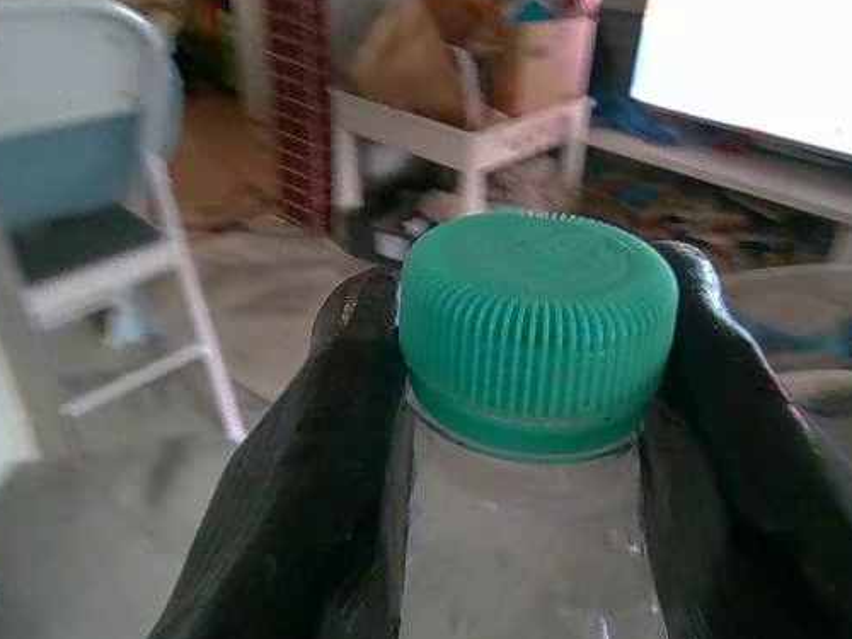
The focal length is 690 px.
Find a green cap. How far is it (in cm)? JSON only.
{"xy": [537, 319], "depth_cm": 6.6}
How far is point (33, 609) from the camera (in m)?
0.882
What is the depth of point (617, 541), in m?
0.081
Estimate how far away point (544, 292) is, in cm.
6.9
